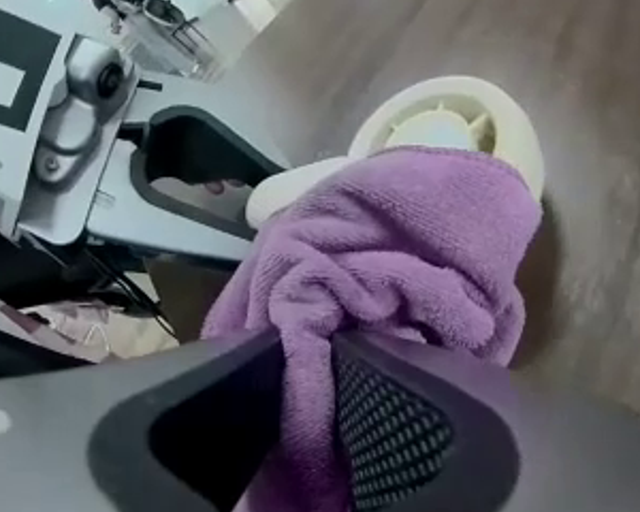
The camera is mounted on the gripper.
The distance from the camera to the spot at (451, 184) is 3.7 in.
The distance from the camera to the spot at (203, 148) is 7.3 in.
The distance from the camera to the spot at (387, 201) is 4.0 in.
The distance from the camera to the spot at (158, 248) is 5.5 in.
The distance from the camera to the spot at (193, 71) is 127.9 in.
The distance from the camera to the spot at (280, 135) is 9.5 in.
